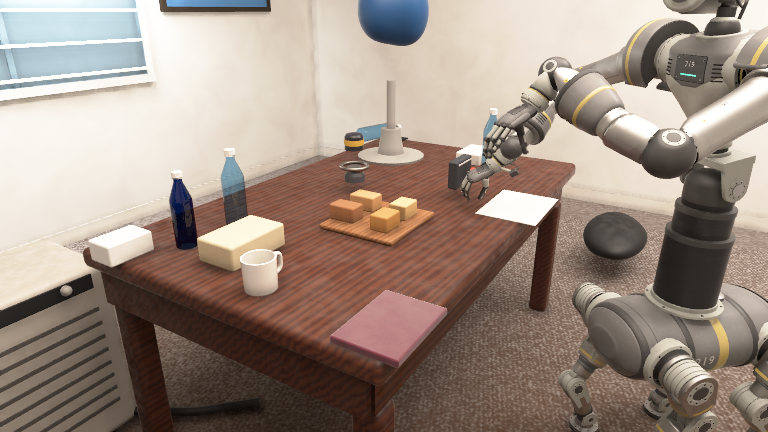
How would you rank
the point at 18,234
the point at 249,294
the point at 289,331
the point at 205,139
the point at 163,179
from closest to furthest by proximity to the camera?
1. the point at 289,331
2. the point at 249,294
3. the point at 18,234
4. the point at 163,179
5. the point at 205,139

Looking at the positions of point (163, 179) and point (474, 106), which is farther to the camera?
point (474, 106)

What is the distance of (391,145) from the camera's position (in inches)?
90.38

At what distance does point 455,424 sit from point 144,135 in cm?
281.4

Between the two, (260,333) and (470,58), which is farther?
(470,58)

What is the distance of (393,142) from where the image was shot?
2294 mm

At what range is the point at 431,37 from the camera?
415.9 cm

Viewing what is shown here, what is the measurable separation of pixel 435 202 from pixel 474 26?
2.611 meters

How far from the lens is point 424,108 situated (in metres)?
4.391

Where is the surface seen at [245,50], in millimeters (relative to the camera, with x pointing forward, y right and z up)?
(4101, -1095, 1309)

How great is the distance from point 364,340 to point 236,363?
128.3cm

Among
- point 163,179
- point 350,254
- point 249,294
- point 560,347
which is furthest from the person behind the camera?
point 163,179

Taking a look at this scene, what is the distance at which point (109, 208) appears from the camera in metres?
3.379

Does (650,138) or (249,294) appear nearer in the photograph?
(650,138)

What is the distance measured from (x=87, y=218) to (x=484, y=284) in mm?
2761

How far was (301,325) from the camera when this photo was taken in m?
1.102

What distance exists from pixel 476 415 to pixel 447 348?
0.397 meters

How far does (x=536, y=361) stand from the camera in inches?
83.93

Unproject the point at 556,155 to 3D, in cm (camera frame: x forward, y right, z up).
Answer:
(393.7, 131.0, 45.9)

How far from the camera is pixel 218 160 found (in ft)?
13.395

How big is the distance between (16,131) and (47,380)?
1.909 meters

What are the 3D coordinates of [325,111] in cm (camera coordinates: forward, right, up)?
(494.7, -55.8, 99.7)

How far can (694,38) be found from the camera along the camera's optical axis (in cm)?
121.3
